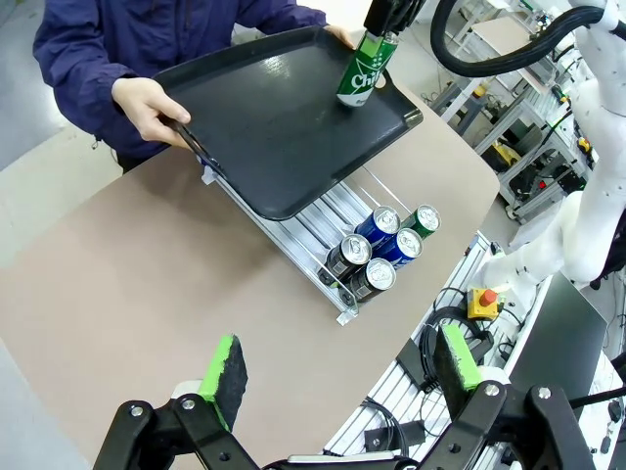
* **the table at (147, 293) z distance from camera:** 53.0 cm
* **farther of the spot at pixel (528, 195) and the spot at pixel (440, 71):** the spot at pixel (440, 71)
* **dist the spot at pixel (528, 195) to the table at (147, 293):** 251.1 cm
